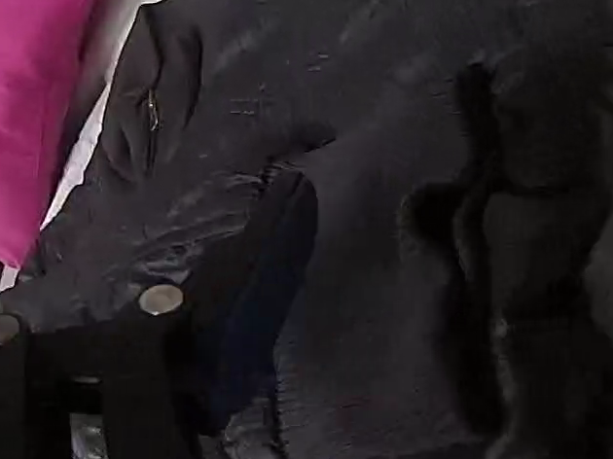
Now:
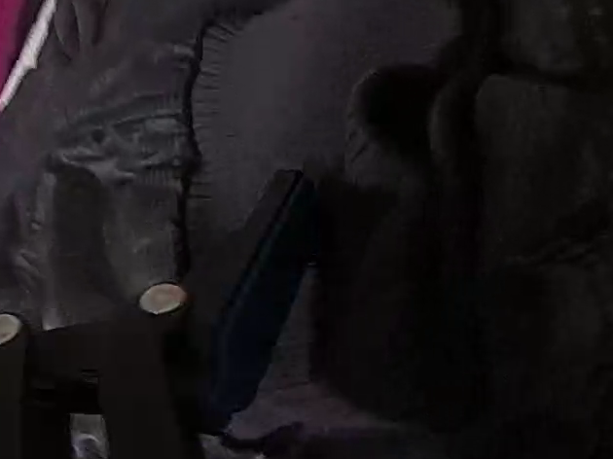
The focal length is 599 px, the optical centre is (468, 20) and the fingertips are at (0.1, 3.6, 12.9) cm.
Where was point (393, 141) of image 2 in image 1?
[432, 240]
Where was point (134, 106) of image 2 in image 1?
[213, 224]
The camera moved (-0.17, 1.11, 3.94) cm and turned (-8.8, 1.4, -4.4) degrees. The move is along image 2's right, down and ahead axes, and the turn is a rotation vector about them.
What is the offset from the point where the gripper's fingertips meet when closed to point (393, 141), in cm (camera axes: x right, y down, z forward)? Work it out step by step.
Same point in image 1: (432, 240)
Lens distortion: too large to triangulate
Estimated depth ≈ 11.2 cm
Right of the camera = (x - centre x) · depth / focal length = (393 - 468) · 11.2 / 599 = -1.4 cm
Down from the camera = (y - centre y) · depth / focal length = (141 - 20) · 11.2 / 599 = 2.3 cm
From the fingertips = (right, down, depth) - fingertips = (-1.4, 2.3, 11.2) - (0.1, 3.6, 12.9) = (-1.5, -1.3, -1.7) cm
Between the fingers? maybe
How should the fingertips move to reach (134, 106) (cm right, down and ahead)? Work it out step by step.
Same point in image 1: (213, 224)
Lens distortion: too large to triangulate
Estimated depth ≈ 18.6 cm
Right of the camera ≈ -11.8 cm
Down from the camera ≈ 3.0 cm
From the fingertips = (right, down, depth) - fingertips = (-11.8, 3.0, 18.6) - (0.1, 3.6, 12.9) = (-11.9, -0.6, 5.7) cm
Between the fingers? no
